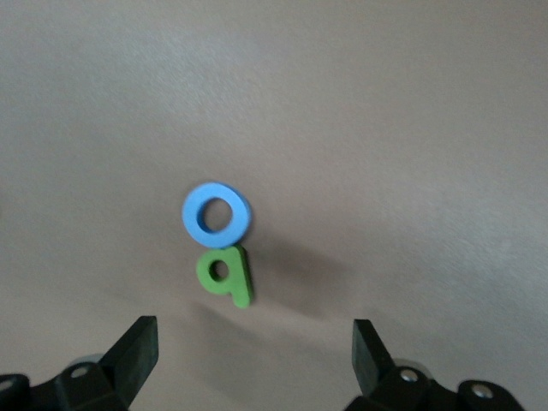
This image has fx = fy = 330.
[request] What's the range from the camera to the green letter at x=227, y=274? Answer in a sentence.
[reply] Its depth is about 17.6 centimeters.
[request] Tell me the distance from the viewpoint to the spot at x=426, y=178. Tell me briefly.
[reply] Approximately 16.2 centimeters.
[request] Of the two, the spot at x=210, y=395 and the spot at x=504, y=193, which is closest to the camera? Tell me briefly.
[reply] The spot at x=504, y=193, by the look of it.
[request] Report the depth value at the spot at x=416, y=266. Tell me briefly.
[reply] Around 16.9 centimeters.
